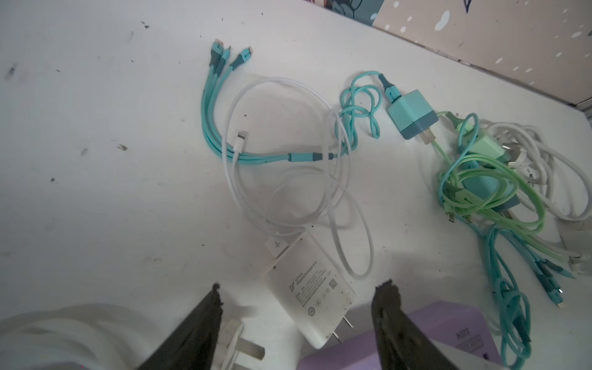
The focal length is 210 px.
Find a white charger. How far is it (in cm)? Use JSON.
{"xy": [309, 287], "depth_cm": 14.9}
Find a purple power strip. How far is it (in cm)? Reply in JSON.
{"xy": [453, 324], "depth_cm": 16.7}
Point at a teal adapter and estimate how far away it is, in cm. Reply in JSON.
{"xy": [412, 113], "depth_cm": 24.2}
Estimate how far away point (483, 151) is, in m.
0.26
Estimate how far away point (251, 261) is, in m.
0.17
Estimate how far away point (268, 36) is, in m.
0.25
